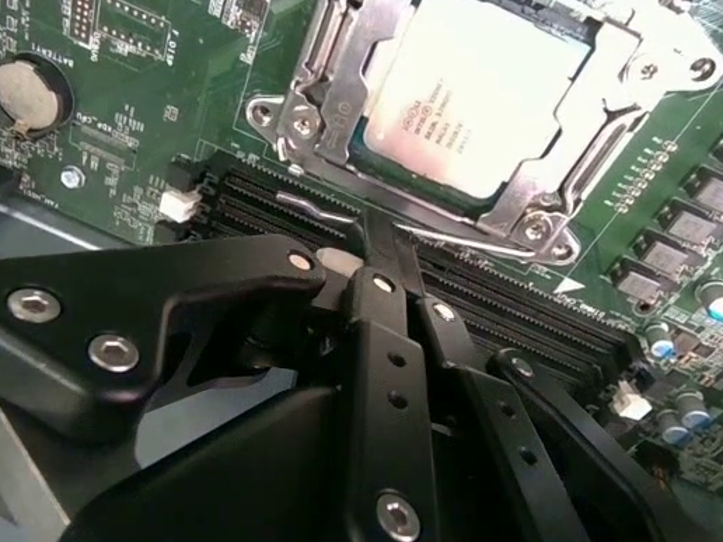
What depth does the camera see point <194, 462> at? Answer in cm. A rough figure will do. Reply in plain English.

It's about 7 cm away.

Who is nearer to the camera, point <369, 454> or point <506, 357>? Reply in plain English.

Looks like point <369, 454>.

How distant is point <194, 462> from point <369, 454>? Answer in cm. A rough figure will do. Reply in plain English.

Looks like 2 cm.

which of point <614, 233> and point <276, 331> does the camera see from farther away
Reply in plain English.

Point <614, 233> sits farther back.

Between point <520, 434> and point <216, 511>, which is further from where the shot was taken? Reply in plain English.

The farther one is point <520, 434>.

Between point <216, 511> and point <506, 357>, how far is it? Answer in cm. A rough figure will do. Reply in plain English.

That's roughly 8 cm.

